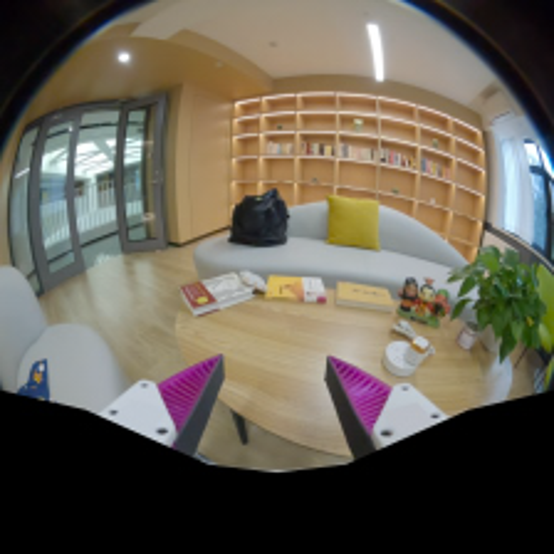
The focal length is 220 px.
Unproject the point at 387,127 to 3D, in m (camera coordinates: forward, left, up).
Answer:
(2.099, -1.482, 2.011)

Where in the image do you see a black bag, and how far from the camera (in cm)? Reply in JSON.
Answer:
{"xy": [260, 218], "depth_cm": 126.1}

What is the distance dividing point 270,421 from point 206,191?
2845 mm

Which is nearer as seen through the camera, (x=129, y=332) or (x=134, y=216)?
(x=129, y=332)

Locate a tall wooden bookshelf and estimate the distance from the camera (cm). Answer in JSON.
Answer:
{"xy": [359, 154], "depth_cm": 240.4}

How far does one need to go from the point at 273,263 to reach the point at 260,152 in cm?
236.7

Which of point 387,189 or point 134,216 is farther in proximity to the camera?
point 387,189

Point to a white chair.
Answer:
[55, 359]

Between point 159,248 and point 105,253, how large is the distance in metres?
1.163

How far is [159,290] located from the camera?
154.9cm

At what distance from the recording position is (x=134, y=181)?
2.080m

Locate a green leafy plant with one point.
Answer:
(508, 298)

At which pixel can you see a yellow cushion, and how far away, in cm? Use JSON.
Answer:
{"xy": [354, 223], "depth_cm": 142.7}

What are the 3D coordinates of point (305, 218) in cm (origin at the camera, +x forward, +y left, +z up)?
(161.0, -21.5, 43.9)

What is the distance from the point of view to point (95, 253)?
2372mm

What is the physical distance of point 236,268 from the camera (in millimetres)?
1127

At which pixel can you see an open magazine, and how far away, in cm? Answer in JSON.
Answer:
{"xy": [218, 293], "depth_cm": 65.3}

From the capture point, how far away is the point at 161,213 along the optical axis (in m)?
2.229

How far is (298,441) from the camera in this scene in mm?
284

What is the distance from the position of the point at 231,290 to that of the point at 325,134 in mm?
2761

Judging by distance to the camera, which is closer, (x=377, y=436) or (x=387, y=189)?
(x=377, y=436)

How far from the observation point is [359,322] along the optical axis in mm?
607

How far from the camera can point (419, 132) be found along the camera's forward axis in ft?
5.997
